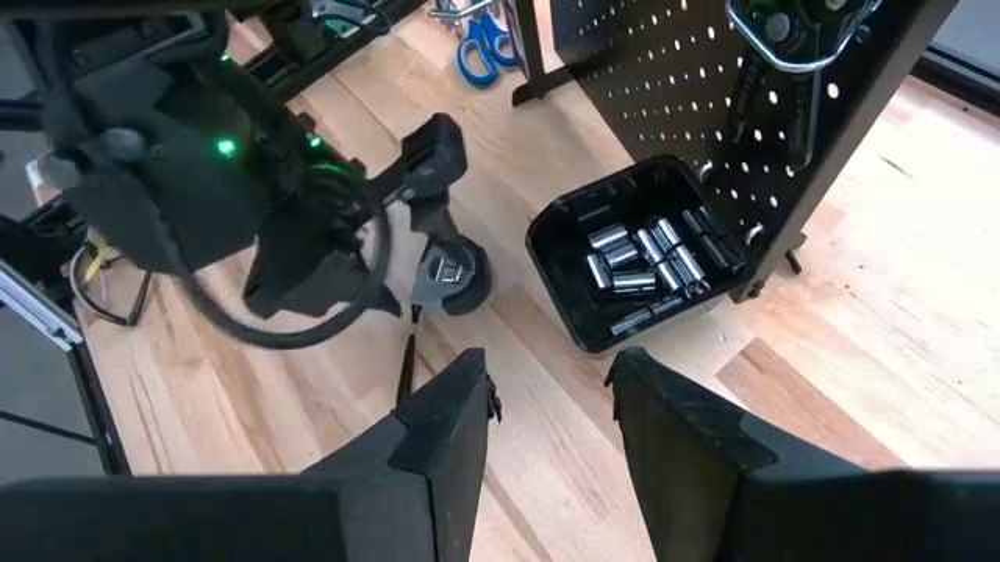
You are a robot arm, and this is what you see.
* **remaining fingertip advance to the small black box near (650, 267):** 0.221 metres
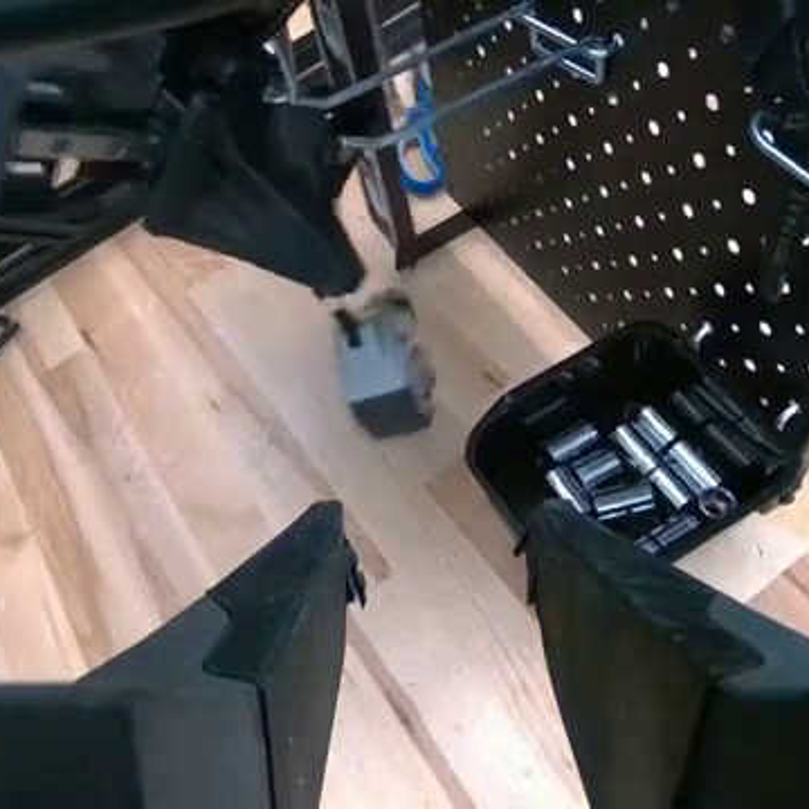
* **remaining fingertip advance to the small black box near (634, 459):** 0.219 metres
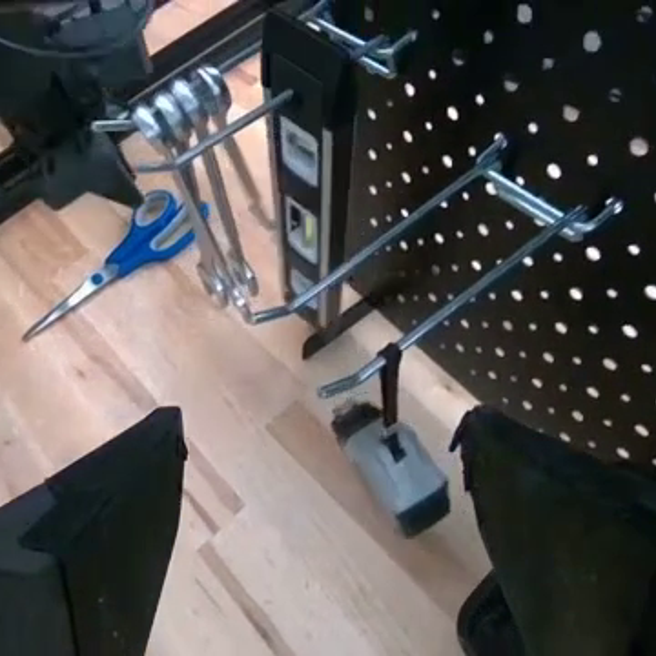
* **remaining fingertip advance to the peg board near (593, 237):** 0.128 metres
